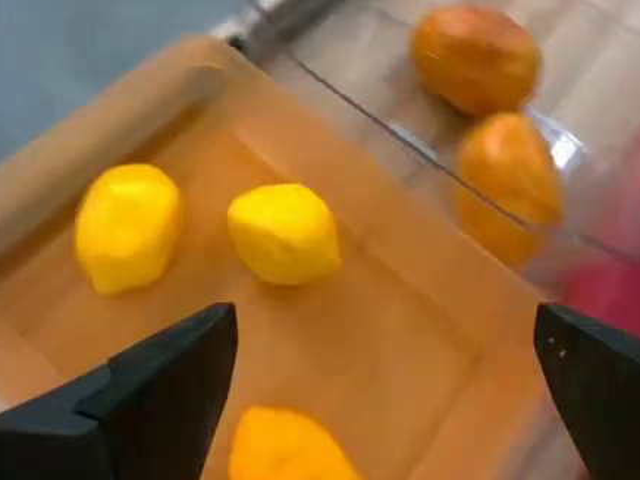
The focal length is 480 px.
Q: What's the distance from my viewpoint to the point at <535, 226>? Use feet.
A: 0.8
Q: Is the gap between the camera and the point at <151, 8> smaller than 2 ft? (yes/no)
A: No
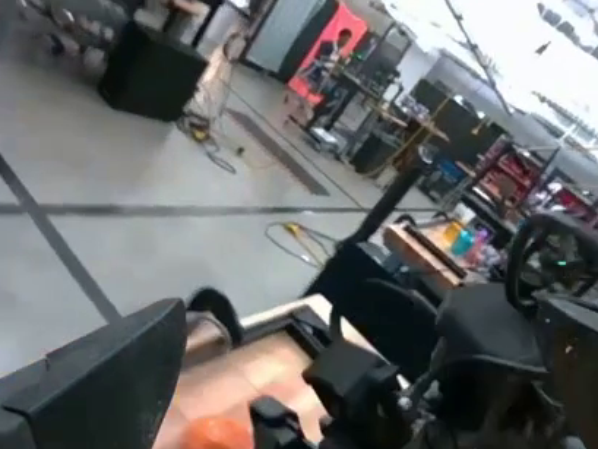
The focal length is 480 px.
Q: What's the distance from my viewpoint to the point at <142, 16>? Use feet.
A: 11.9
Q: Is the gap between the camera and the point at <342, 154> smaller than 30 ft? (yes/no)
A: Yes
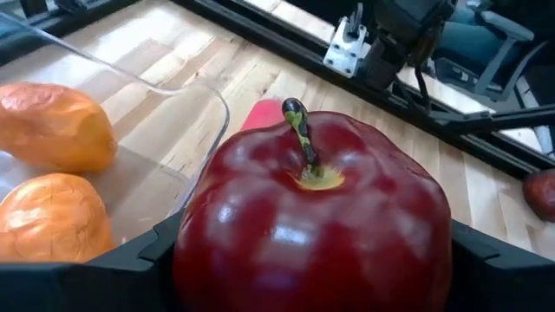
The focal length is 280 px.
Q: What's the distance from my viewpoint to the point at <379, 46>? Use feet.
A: 1.3
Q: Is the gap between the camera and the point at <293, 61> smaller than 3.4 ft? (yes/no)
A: Yes
